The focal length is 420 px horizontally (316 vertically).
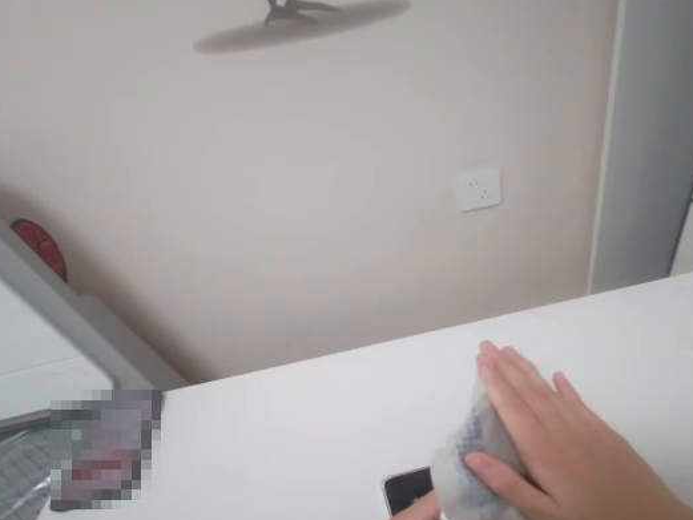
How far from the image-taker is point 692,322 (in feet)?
1.343

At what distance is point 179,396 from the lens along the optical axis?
0.509m

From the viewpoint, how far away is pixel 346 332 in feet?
3.551

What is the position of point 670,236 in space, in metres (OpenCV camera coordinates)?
(0.599, -0.057, 0.739)

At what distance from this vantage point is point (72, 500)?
0.386m

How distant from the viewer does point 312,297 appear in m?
1.053

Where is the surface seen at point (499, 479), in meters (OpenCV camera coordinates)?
(0.086, 0.162, 0.206)

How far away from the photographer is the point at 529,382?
0.260m

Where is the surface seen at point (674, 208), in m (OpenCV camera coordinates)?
(0.576, -0.117, 0.713)

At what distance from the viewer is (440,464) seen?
0.218 meters

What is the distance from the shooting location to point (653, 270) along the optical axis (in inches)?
31.42

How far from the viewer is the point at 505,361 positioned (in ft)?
0.883
